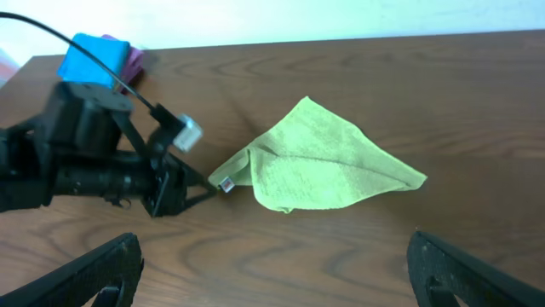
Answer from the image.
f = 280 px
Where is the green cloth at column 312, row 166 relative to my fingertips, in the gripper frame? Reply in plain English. In the end effector's frame, the offset from the fingertips to the green cloth at column 312, row 166 is 72 mm right, 152 mm down and 358 mm forward.
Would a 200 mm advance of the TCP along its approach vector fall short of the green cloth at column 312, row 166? yes
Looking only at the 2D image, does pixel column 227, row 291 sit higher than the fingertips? No.
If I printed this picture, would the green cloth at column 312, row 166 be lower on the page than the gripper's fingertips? No.
